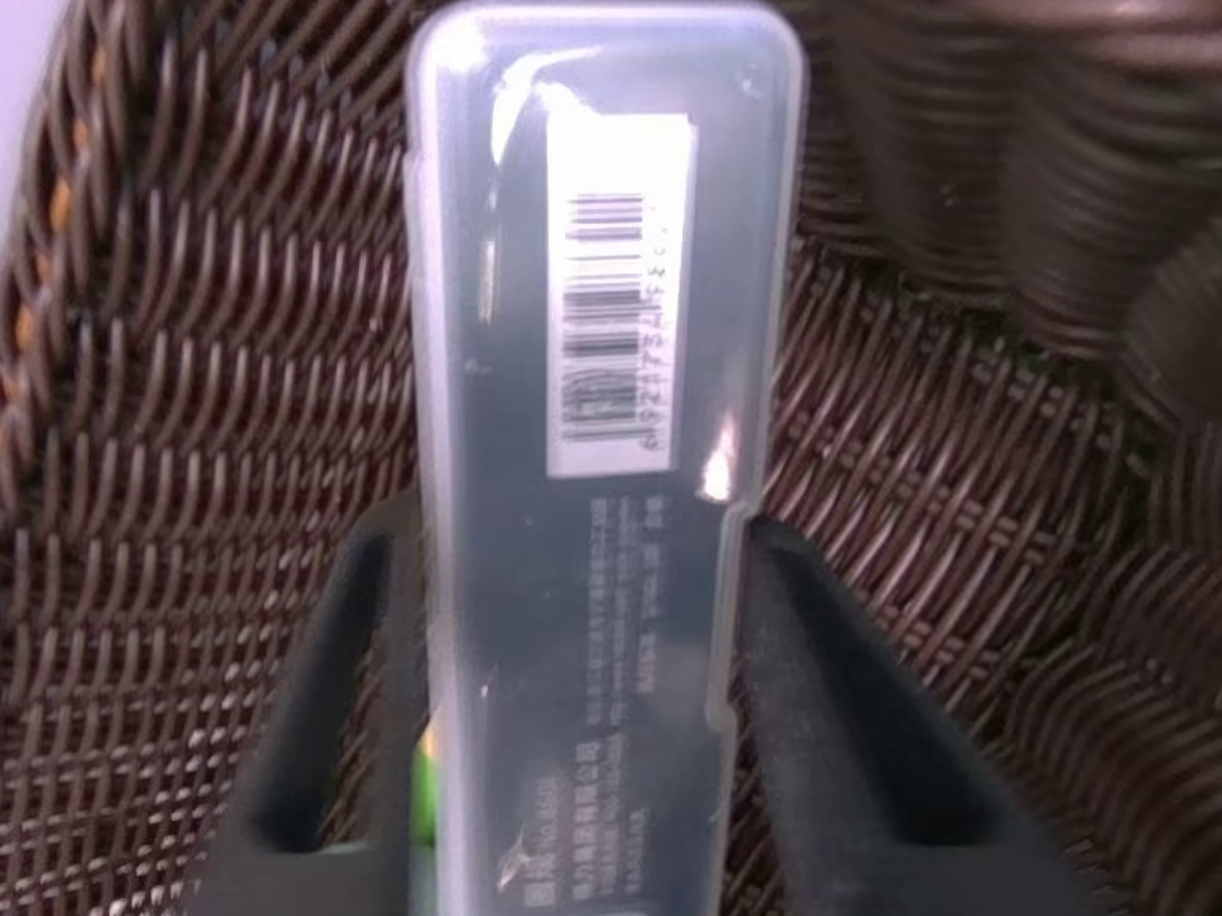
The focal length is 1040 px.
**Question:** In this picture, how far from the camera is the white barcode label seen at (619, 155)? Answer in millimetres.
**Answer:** 116 mm

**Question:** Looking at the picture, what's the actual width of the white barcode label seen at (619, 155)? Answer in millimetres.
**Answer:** 16 mm

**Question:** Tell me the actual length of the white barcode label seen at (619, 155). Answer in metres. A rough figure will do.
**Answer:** 0.04 m

